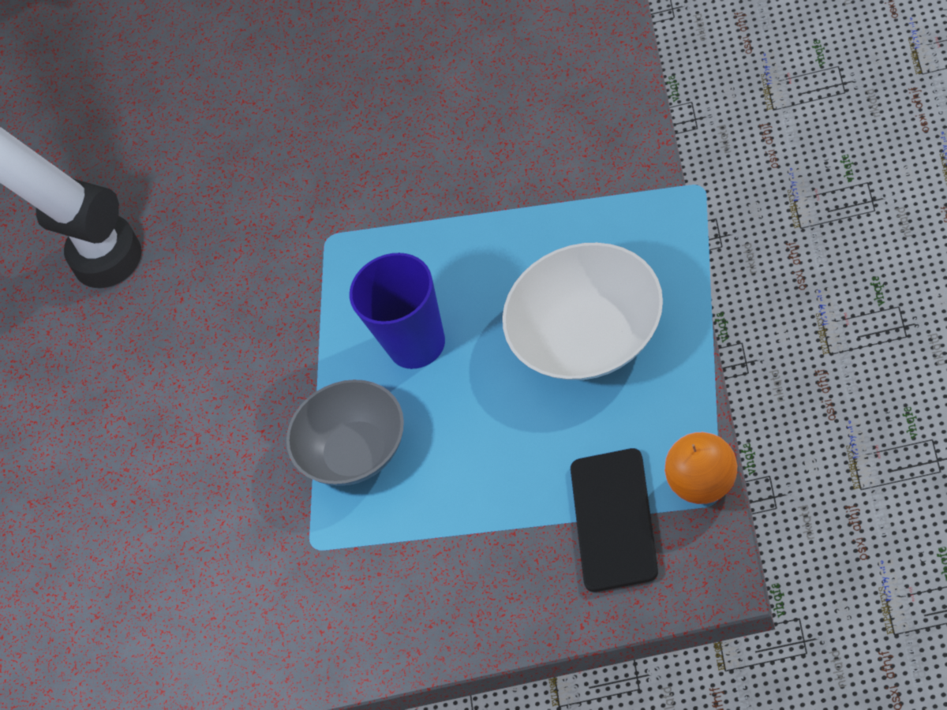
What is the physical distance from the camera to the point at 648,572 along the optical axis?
8.076 feet

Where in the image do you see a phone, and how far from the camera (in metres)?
[613,520], 2.500 metres

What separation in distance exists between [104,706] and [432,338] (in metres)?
0.468

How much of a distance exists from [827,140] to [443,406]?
4.555 feet

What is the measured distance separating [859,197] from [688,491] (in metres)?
1.416

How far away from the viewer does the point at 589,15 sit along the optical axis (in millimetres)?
2853

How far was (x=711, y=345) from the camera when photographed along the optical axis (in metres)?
2.590

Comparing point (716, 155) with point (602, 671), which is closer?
point (602, 671)

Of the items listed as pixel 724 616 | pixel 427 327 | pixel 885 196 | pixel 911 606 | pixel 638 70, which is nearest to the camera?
pixel 724 616

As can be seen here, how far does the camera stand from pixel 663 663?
346.8 centimetres

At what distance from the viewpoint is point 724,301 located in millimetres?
3749

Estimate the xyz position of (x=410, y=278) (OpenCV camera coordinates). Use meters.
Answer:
(-0.061, -0.074, 2.636)

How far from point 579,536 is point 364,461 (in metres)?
0.237

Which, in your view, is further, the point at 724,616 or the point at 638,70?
the point at 638,70

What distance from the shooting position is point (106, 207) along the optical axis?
2741 mm

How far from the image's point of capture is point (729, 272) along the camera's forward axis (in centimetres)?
377.4

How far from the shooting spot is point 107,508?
2654 millimetres

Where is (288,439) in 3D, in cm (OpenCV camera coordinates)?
(-17.7, 8.1, 260.2)
